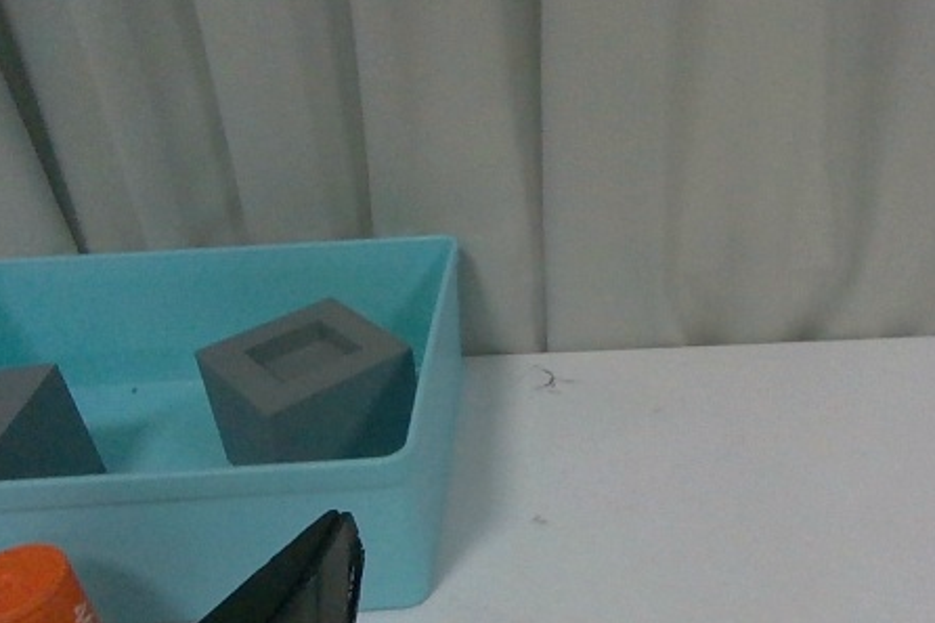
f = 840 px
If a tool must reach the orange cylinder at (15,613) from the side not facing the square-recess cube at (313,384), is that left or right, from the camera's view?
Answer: Left.
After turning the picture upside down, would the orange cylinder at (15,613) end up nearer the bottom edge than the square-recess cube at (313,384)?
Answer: No.
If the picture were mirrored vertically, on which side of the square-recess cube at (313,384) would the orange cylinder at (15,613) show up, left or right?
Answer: Left.
